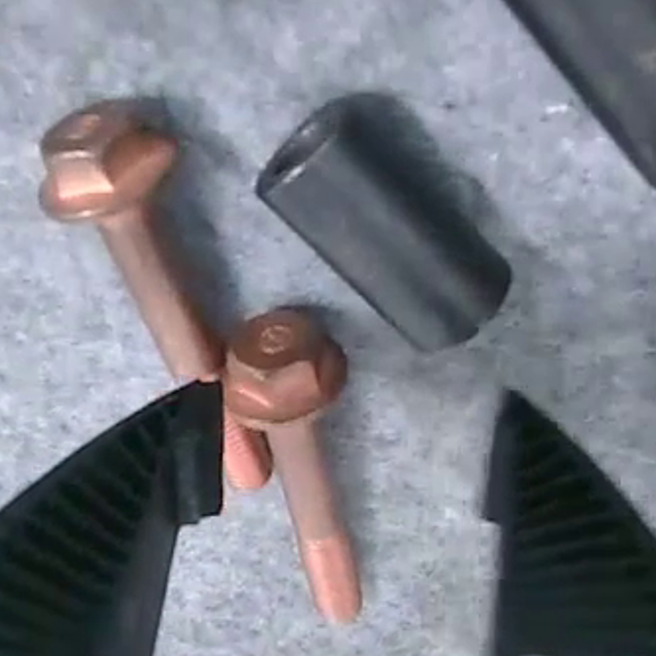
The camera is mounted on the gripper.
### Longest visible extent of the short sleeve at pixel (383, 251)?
Around 0.037 m long.

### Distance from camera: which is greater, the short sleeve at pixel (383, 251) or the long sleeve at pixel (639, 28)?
The short sleeve sits farther back.

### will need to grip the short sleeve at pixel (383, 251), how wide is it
Approximately 0.019 m.

